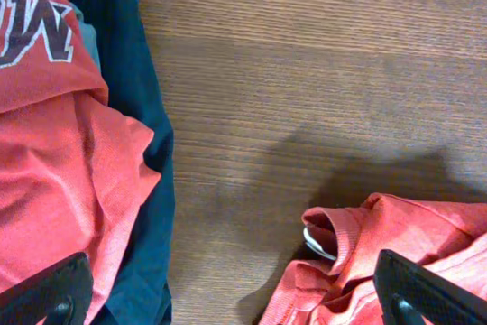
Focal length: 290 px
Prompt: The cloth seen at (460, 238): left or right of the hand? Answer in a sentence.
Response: To grasp the cloth seen at (460, 238), the jaws have to slide right.

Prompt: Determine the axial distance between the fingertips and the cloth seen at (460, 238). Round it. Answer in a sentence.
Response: In the gripper's forward direction, the gap from the tips to the cloth seen at (460, 238) measures 7 centimetres.

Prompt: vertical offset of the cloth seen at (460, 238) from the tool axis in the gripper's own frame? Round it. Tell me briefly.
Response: It's 5 centimetres down.

